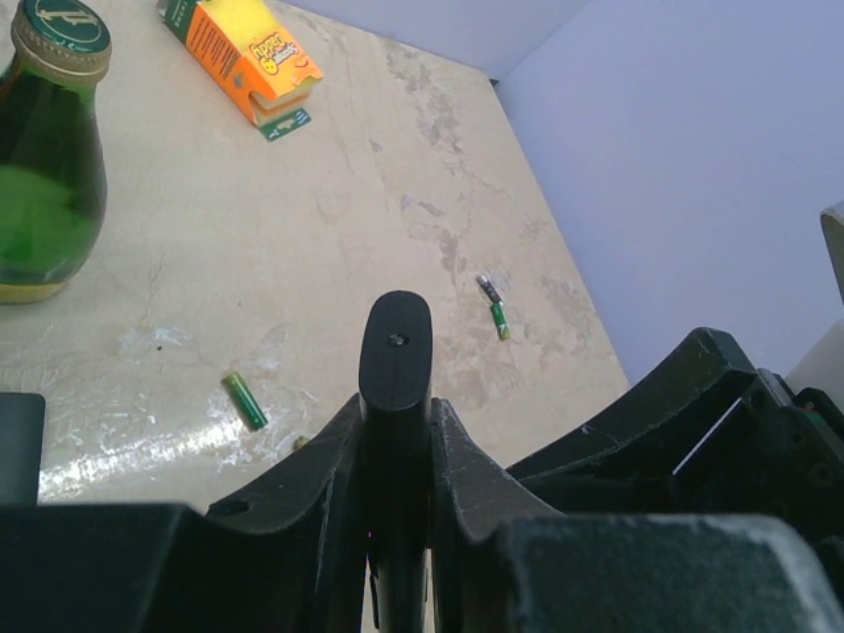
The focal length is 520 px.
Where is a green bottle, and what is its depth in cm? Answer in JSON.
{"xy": [50, 150], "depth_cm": 21.1}
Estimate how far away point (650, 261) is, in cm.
76.3
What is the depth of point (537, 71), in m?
0.84
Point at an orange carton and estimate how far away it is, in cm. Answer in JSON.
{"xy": [235, 38], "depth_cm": 42.3}
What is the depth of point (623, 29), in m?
0.75
